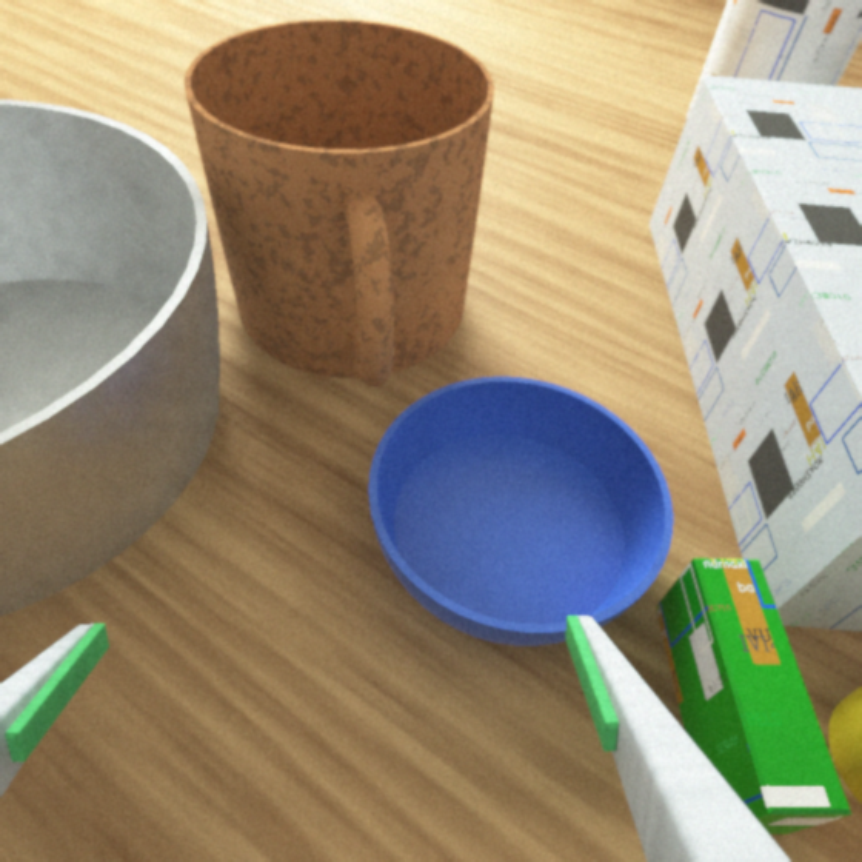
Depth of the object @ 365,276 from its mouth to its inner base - 82 millimeters
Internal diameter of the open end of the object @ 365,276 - 88 millimeters
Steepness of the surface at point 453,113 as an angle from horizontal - 90 deg
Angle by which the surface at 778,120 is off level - 0 deg
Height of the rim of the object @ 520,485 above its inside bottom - 20 millimeters
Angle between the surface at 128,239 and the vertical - 10 deg
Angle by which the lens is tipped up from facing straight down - 39 deg
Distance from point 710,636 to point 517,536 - 59 millimeters
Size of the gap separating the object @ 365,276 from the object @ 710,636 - 95 millimeters
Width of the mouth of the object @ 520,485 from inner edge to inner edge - 79 millimeters
